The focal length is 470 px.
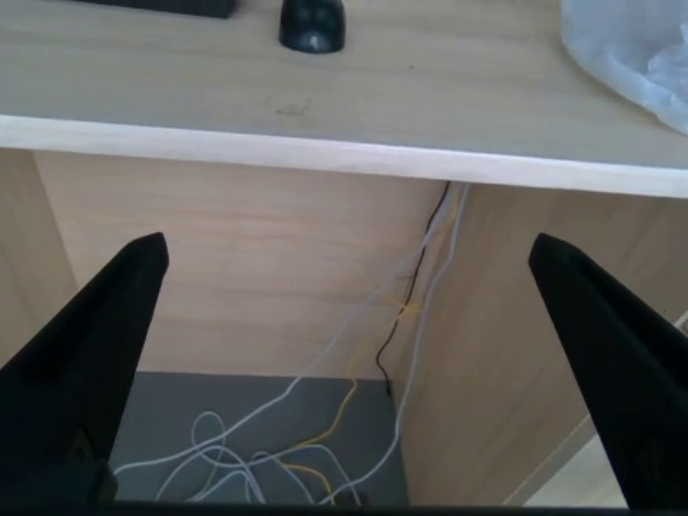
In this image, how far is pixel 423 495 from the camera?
0.946m

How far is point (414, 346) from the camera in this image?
1030mm

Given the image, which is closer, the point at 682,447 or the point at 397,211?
the point at 682,447

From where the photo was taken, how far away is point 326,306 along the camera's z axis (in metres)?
1.012

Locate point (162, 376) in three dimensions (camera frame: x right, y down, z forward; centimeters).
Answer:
(-45.9, 29.9, 112.6)

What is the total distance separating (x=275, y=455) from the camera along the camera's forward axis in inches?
40.66

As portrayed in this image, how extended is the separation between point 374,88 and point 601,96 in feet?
0.535

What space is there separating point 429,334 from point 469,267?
218mm

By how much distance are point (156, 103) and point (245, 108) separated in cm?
5.0

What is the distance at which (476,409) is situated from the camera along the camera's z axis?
747mm

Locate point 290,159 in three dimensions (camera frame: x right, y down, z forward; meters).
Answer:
(-0.030, -0.054, 0.255)

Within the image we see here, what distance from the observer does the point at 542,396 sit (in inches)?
22.88

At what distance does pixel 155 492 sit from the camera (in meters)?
0.962

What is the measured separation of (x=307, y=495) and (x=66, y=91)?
0.967 metres

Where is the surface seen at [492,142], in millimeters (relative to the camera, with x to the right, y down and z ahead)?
(84, -66, 271)

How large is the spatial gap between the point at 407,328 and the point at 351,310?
135 millimetres

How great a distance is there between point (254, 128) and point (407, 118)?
91 millimetres

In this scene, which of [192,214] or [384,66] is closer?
[384,66]

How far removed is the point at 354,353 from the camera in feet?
3.679

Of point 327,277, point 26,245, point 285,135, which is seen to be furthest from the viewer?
point 327,277

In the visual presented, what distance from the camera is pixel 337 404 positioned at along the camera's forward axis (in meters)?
1.128

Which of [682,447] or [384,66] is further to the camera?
[384,66]

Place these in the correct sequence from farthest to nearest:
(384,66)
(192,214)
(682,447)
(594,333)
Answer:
(192,214), (384,66), (594,333), (682,447)
